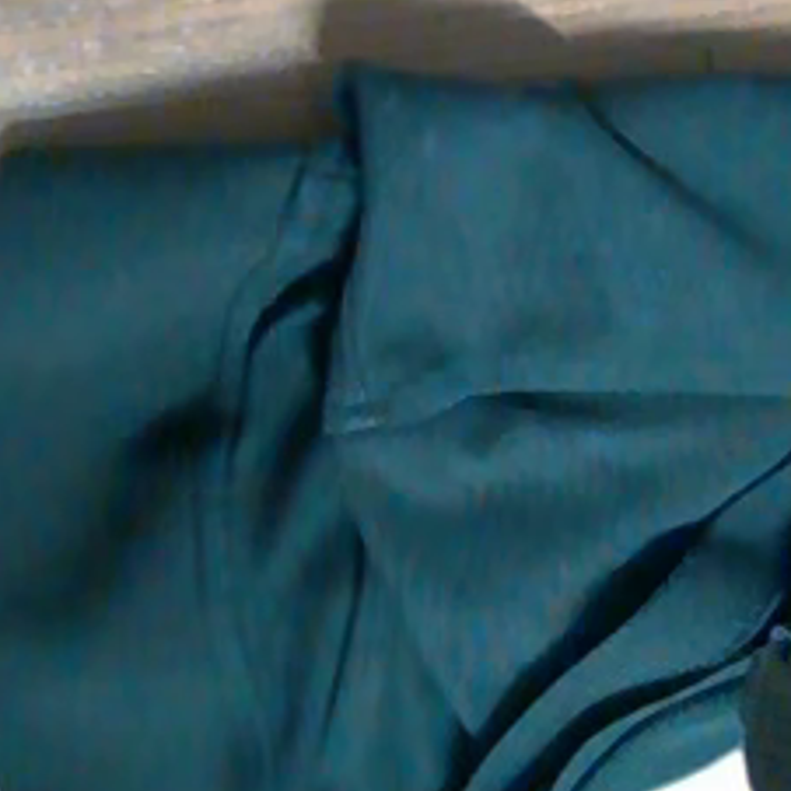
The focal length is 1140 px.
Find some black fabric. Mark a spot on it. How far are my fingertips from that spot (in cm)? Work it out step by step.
Where the fingertips would meet: pixel (329, 687), depth ≈ 9.5 cm
Black fabric: pixel (484, 400), depth ≈ 25.0 cm
Forward = object depth - fingertip depth = 25.0 - 9.5 = 15.5 cm
Right of the fingertips ≈ 3.2 cm
Down from the fingertips ≈ -0.8 cm
Distance = √(forward² + right² + down²) = √(15.5² + 3.2² + (-0.8)²) = 15.8 cm
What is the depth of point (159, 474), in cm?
25.0
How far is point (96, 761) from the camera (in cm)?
25.5
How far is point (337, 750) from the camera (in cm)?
26.1
